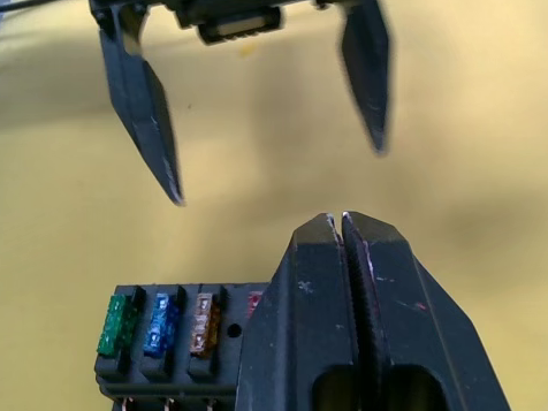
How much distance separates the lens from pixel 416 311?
64 mm

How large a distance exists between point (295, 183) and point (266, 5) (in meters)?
0.08

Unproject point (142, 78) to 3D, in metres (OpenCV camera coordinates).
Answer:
(-0.047, -0.045, 0.159)

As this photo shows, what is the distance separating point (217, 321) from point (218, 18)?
126 mm

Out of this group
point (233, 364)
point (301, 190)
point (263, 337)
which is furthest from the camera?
point (301, 190)

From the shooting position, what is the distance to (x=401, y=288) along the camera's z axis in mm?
67

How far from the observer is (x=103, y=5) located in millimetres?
160

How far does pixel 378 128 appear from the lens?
6.39 inches

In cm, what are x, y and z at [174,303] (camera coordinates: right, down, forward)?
(-3.4, 3.3, 15.6)

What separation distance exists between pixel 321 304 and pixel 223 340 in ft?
0.30

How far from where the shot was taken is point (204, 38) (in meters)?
0.20

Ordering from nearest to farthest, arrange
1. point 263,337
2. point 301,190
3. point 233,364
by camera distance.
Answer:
1. point 263,337
2. point 233,364
3. point 301,190

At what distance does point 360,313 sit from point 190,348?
3.44 inches

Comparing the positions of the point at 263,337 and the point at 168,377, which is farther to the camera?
the point at 168,377

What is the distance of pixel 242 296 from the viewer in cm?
15.7

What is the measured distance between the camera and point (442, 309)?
6.7 centimetres

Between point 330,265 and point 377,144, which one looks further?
point 377,144

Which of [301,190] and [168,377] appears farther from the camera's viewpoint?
[301,190]

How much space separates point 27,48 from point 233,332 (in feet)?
0.92

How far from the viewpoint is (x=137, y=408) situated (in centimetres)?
15.8

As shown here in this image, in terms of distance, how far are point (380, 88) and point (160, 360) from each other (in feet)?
0.39

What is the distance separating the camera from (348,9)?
0.17 metres

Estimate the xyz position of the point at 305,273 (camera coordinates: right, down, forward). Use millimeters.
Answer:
(5, 11, 70)
